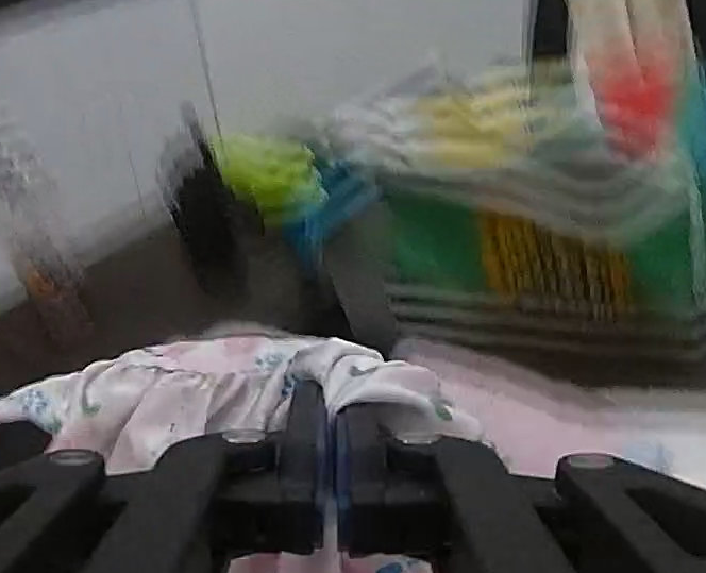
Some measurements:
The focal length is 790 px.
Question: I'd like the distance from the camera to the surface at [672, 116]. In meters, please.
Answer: 0.587 m

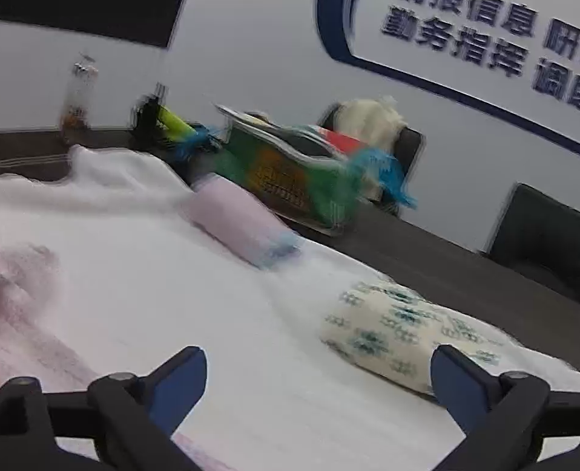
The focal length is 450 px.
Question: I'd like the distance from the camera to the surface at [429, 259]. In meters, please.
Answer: 0.865 m

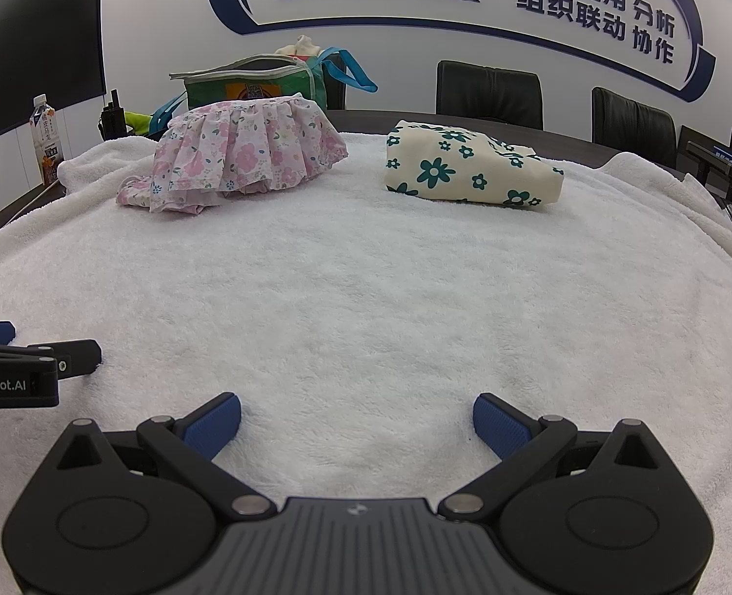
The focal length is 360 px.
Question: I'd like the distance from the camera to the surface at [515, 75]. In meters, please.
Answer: 1.308 m

